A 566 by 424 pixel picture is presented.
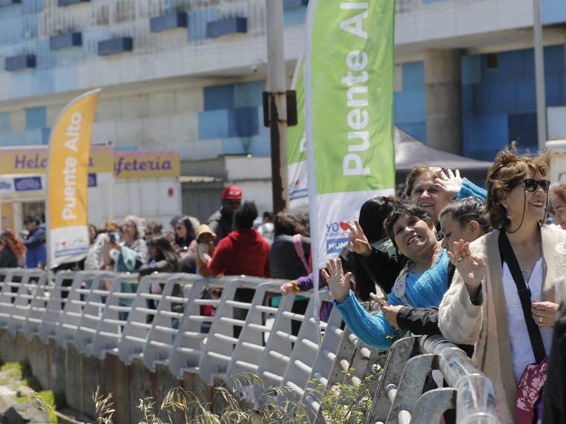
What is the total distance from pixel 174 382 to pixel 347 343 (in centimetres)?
497

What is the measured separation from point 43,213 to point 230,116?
17146 mm

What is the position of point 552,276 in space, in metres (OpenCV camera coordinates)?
(1.05, 0.25, 4.01)

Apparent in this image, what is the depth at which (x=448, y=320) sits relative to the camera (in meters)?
4.07

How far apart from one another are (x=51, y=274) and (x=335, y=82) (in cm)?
910

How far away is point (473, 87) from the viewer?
3570cm

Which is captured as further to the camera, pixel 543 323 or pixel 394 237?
pixel 394 237

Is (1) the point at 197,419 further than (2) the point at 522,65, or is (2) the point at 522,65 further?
(2) the point at 522,65

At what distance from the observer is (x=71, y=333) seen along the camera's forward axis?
1435cm

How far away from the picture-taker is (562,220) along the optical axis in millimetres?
7497

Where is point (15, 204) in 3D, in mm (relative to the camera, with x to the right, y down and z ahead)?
(-7131, -199, 27407)

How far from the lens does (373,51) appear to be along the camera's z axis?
7666 mm

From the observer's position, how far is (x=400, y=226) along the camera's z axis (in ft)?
16.8

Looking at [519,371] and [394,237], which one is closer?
[519,371]

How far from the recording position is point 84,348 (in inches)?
528

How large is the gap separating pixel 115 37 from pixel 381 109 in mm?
39352

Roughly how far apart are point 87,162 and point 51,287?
6.96 feet

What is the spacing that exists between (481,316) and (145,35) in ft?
138

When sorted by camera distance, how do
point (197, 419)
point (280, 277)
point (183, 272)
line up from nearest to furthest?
point (197, 419)
point (280, 277)
point (183, 272)

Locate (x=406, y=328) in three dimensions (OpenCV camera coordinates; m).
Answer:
(0.54, 0.51, 4.52)

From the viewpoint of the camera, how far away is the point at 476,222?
466cm

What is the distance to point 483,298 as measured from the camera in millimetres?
3974

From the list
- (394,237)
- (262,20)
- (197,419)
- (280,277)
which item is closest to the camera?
(394,237)
